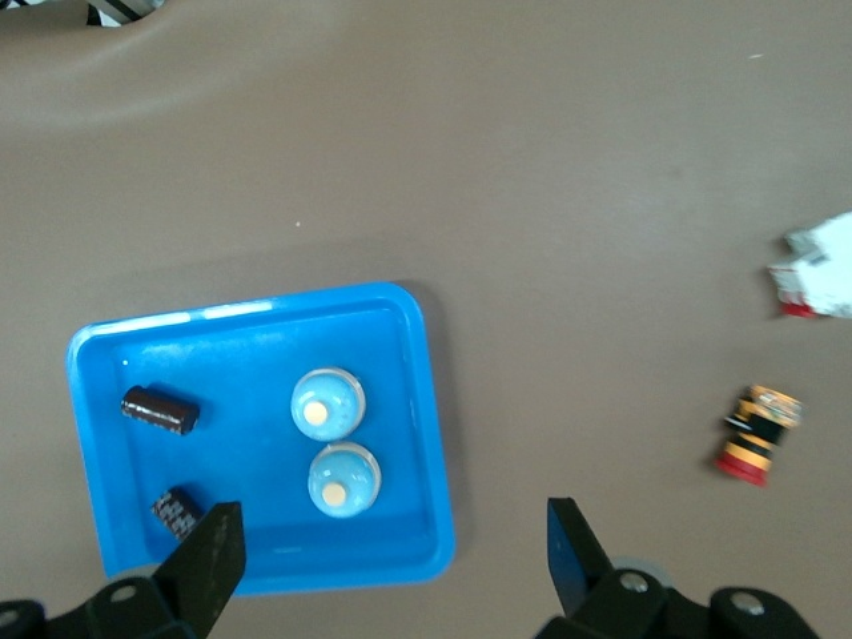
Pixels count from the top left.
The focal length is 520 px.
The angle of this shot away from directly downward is 8°.
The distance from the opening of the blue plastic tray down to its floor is 1.3 inches.
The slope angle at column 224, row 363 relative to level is 1°.
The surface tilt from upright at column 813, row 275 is 89°.
